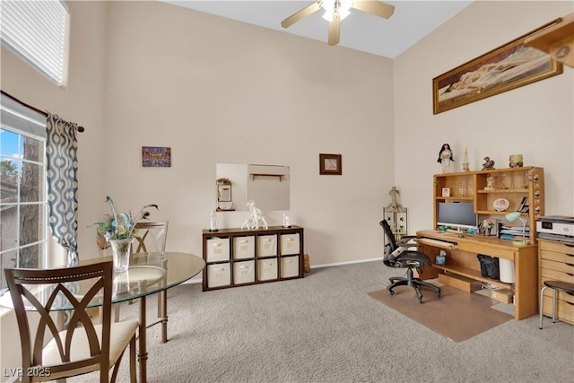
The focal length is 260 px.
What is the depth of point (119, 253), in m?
1.821
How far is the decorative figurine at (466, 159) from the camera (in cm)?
351.2
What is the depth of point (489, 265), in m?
3.035
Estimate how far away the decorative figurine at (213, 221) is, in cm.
363.5
